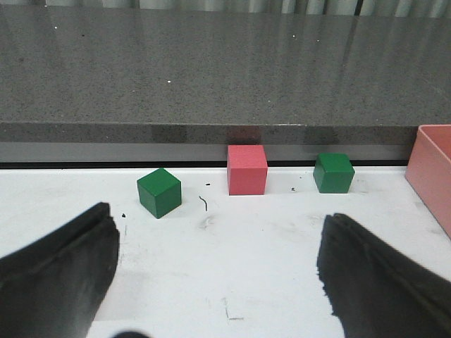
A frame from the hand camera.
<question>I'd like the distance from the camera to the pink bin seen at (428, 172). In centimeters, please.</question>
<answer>about 55.4 cm</answer>
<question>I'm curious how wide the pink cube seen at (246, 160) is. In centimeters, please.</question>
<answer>about 6.3 cm</answer>
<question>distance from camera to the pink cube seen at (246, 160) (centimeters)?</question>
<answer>about 55.3 cm</answer>
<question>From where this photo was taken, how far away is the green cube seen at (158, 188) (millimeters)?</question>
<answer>about 512 mm</answer>
